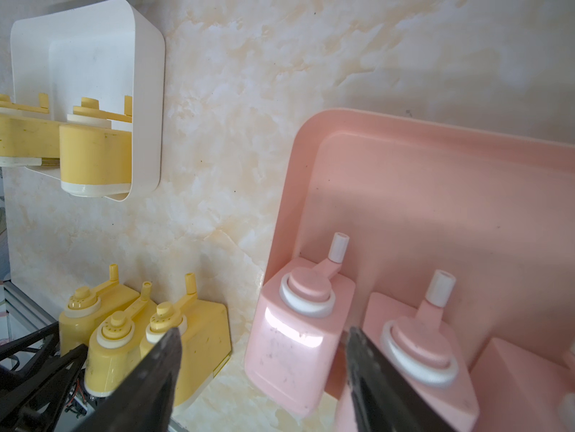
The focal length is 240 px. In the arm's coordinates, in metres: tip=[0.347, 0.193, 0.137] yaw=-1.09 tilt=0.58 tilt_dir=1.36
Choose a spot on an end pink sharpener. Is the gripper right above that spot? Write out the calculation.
End pink sharpener: at (306, 297)
Where the gripper would land: (307, 288)
Error right in the image ≈ 0.000 m
Error up in the image ≈ -0.004 m
Image right, in the arm's axes = (cos(yaw), sin(yaw)) = (cos(-1.09), sin(-1.09)) = (0.462, -0.887)
Image up, in the arm's axes = (-sin(yaw), cos(yaw)) = (0.887, 0.462)
Move = error right × image right + error up × image up = 0.000 × (0.462, -0.887) + (-0.004) × (0.887, 0.462) = (-0.004, -0.002) m
New position = tip + move = (0.347, 0.193) + (-0.004, -0.002) = (0.343, 0.191) m
Distance to move = √((-0.004)² + (-0.002)²) = 0.004 m
Lined up (within 0.02 m)? 0.004 < 0.02, so yes
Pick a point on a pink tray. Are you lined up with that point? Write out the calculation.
Pink tray: at (490, 207)
Where the gripper would land: (307, 288)
Error right in the image ≈ 0.099 m
Error up in the image ≈ 0.045 m
Image right, in the arm's axes = (cos(yaw), sin(yaw)) = (cos(-1.09), sin(-1.09)) = (0.462, -0.887)
Image up, in the arm's axes = (-sin(yaw), cos(yaw)) = (0.887, 0.462)
Move = error right × image right + error up × image up = 0.099 × (0.462, -0.887) + 0.045 × (0.887, 0.462) = (0.086, -0.067) m
New position = tip + move = (0.347, 0.193) + (0.086, -0.067) = (0.433, 0.126) m
Distance to move = √(0.086² + (-0.067)²) = 0.109 m
Lined up (within 0.02 m)? 0.109 ≥ 0.02, so no
